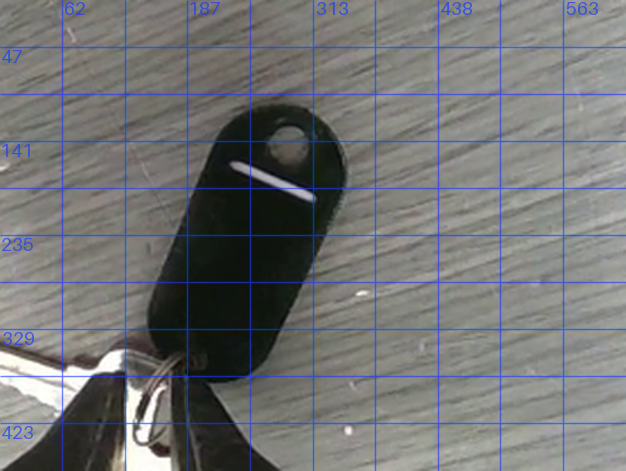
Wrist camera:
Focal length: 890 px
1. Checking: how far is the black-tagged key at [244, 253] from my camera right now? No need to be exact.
Roughly 143 mm.
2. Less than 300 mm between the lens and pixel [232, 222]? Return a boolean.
true
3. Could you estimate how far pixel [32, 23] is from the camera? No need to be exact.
Somewhere near 138 mm.
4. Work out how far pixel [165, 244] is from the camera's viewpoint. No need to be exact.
It's about 146 mm away.
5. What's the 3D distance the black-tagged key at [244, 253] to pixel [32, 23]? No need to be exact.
Approximately 50 mm.
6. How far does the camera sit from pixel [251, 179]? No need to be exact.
140 mm or so.
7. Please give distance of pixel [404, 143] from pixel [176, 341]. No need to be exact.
Just about 49 mm.
